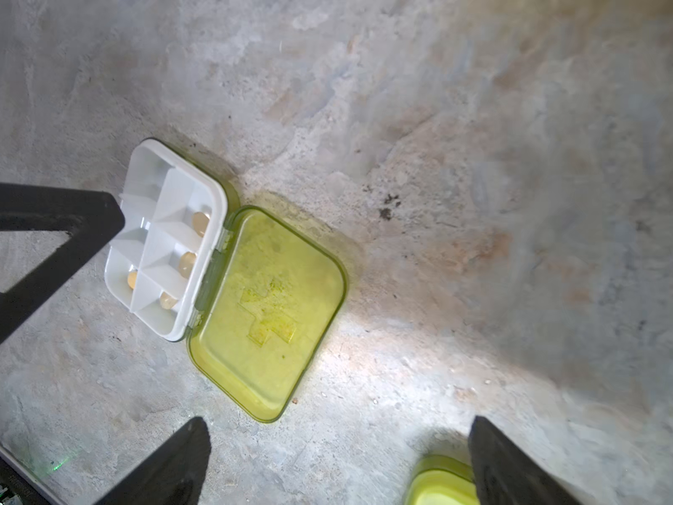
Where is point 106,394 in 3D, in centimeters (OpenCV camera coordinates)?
(-18.3, 10.6, 21.8)

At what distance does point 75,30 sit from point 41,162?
0.09 m

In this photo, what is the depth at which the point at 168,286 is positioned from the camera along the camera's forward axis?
0.577 ft

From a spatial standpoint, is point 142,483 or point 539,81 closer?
point 142,483

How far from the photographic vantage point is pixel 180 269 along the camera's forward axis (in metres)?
0.17

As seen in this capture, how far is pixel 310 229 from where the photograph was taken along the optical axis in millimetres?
146

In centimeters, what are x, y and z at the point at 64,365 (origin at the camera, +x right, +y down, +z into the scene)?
(-23.1, 9.0, 23.4)

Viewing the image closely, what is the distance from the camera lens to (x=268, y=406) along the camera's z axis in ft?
0.54

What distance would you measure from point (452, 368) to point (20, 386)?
1.272ft

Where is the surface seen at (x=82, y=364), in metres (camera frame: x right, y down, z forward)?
(-0.208, 0.085, 0.225)

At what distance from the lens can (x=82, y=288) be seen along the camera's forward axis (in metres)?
0.21

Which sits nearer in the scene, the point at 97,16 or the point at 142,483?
the point at 142,483

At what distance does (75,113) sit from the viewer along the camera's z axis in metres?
0.20

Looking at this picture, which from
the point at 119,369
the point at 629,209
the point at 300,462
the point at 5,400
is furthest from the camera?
the point at 5,400

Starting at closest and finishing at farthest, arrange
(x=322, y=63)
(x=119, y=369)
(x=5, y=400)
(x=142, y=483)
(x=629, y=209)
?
(x=142, y=483) → (x=629, y=209) → (x=322, y=63) → (x=119, y=369) → (x=5, y=400)

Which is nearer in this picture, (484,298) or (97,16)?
(484,298)

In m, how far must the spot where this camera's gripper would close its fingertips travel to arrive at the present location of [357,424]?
0.06

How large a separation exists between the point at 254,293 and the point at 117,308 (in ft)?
0.40

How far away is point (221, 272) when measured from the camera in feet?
0.54

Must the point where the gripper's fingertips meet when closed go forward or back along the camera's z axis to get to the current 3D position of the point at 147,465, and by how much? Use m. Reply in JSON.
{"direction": "back", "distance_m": 0.025}

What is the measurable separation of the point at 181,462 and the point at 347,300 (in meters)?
0.09

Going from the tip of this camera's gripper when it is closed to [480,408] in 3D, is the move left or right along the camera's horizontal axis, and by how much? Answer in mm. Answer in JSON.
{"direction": "right", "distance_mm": 65}

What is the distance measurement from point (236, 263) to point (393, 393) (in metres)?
0.11

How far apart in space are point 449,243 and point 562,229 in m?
0.04

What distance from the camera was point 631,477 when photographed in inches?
4.29

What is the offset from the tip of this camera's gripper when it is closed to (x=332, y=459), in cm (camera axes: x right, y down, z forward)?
(-0.2, 5.3, 6.1)

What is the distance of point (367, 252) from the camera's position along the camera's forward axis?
0.449 feet
